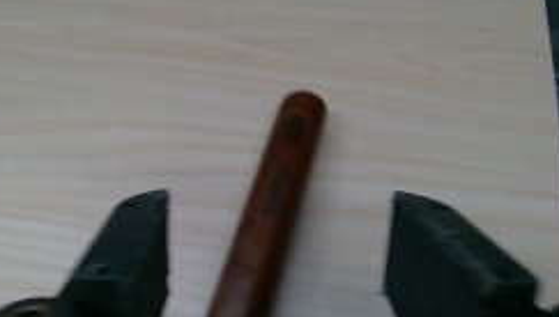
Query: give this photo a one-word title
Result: handle
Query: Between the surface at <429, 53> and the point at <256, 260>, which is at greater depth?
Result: surface at <429, 53>
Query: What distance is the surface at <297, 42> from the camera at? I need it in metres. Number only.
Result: 0.226
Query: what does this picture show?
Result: a dark reddish-brown wooden handle with a rounded end lies between two black gripper fingers.
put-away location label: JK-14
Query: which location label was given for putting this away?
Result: jk-14
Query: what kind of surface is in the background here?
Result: it's a pale surface with a light wood-grain pattern.
